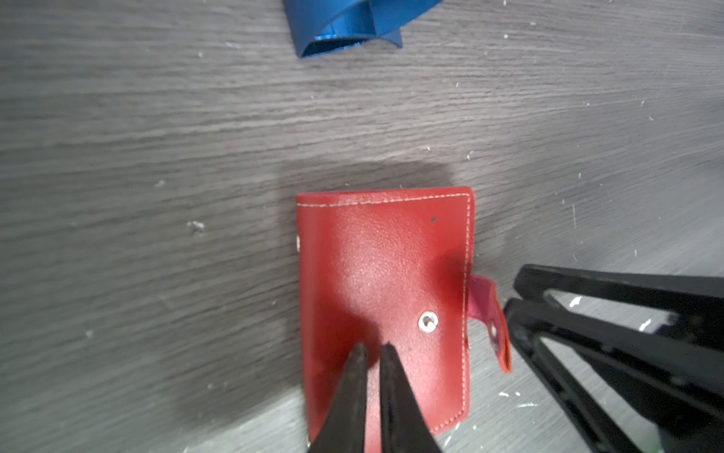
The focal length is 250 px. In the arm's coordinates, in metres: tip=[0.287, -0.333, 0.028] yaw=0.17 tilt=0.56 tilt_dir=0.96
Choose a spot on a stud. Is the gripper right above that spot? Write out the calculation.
Stud: at (428, 322)
Where the gripper would land: (351, 343)
Gap right in the picture: about 0.026 m
Gap up in the picture: about 0.011 m
Picture right, in the arm's axes = (cos(yaw), sin(yaw)) = (cos(0.17), sin(0.17)) = (0.986, 0.169)
Picture up, in the arm's axes = (-sin(yaw), cos(yaw)) = (-0.169, 0.986)
Move = gap right * picture right + gap up * picture up = 0.026 * (0.986, 0.169) + 0.011 * (-0.169, 0.986) = (0.024, 0.015) m
New position = tip + move = (0.287, -0.333) + (0.024, 0.015) = (0.311, -0.318) m
Distance to move = sqrt(0.024^2 + 0.015^2) = 0.028 m
Lined up (within 0.02 m)? 0.028 >= 0.02, so no
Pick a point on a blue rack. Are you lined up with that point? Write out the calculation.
Blue rack: at (344, 27)
Where the gripper would land: (351, 343)
Gap right in the picture: about -0.009 m
Gap up in the picture: about 0.107 m
Picture right, in the arm's axes = (cos(yaw), sin(yaw)) = (cos(0.17), sin(0.17)) = (0.986, 0.169)
Picture up, in the arm's axes = (-sin(yaw), cos(yaw)) = (-0.169, 0.986)
Move = gap right * picture right + gap up * picture up = -0.009 * (0.986, 0.169) + 0.107 * (-0.169, 0.986) = (-0.027, 0.104) m
New position = tip + move = (0.287, -0.333) + (-0.027, 0.104) = (0.260, -0.229) m
Distance to move = sqrt((-0.027)^2 + 0.104^2) = 0.107 m
Lined up (within 0.02 m)? 0.107 >= 0.02, so no
